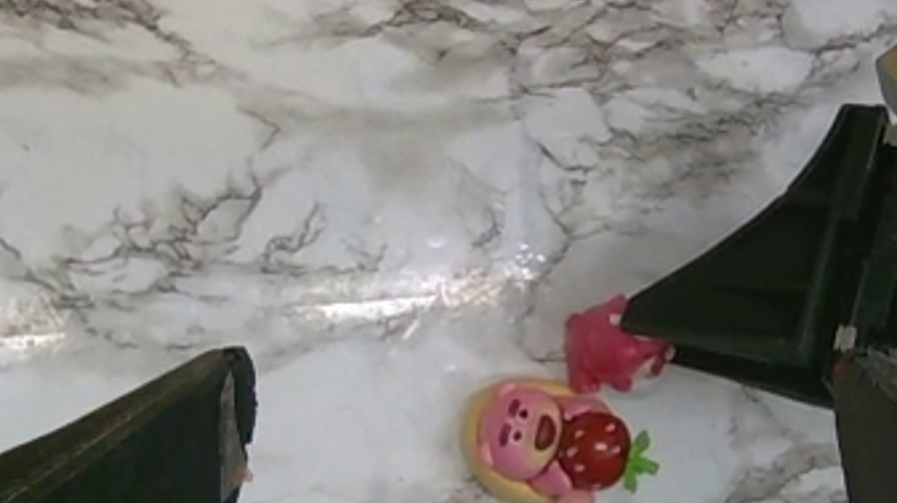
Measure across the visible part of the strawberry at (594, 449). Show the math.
Actual span ≈ 3.4 cm
Edge pixels: (560, 448), (645, 452)
Apparent span = √((645 - 560)² + (452 - 448)²) = 85 px
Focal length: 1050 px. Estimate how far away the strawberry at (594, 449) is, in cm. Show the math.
Depth = focal length · actual span / apparent span = 1050 · 3.4 / 85 = 42.0 cm
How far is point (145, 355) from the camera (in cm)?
38.6
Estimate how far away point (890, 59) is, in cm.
43.3
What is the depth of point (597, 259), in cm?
48.4
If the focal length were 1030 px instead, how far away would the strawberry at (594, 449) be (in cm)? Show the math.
Depth = focal length · actual span / apparent span = 1030 · 3.4 / 85 = 41.2 cm
